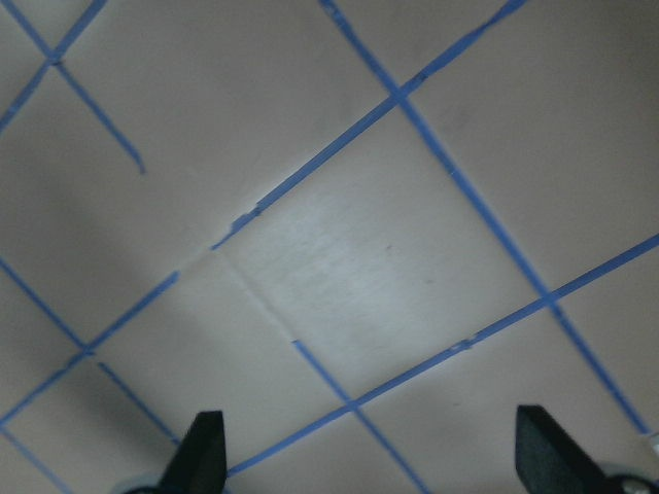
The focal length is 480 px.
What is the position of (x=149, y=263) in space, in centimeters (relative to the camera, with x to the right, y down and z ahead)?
(-21.2, 2.0, 55.9)

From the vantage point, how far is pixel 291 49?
0.442m

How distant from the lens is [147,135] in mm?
533

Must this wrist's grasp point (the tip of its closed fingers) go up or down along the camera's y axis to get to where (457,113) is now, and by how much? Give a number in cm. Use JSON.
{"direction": "up", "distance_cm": 17.7}

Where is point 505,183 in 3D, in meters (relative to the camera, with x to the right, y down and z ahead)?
(0.160, -0.059, 0.442)

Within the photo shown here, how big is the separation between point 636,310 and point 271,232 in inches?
14.73

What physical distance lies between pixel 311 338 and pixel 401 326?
107mm

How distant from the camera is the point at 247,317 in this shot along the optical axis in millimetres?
558

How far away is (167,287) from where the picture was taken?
1.852 ft

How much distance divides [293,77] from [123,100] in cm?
20.2

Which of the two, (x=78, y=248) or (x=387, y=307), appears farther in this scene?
(x=78, y=248)

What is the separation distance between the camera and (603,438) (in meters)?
0.522

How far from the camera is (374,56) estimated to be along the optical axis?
426 millimetres

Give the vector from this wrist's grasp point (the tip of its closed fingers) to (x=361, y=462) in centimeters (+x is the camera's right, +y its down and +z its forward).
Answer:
(2.7, 21.5, 44.5)

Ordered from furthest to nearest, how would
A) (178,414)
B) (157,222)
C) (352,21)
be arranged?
(178,414)
(157,222)
(352,21)

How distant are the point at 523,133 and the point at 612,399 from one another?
1.002 feet

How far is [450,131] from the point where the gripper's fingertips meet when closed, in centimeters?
33.5

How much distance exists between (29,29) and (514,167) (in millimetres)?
499

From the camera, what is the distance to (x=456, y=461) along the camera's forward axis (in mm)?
578

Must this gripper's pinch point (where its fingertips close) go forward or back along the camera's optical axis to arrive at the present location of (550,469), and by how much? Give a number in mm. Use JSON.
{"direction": "back", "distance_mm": 38}

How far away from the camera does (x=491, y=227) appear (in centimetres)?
46.2

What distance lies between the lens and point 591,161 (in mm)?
415

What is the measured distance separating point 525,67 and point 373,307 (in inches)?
11.22

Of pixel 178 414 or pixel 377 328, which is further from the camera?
pixel 178 414

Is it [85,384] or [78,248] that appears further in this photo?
[85,384]

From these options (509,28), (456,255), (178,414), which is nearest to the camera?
(509,28)

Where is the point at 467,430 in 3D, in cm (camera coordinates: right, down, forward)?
(15.9, 21.4, 55.8)
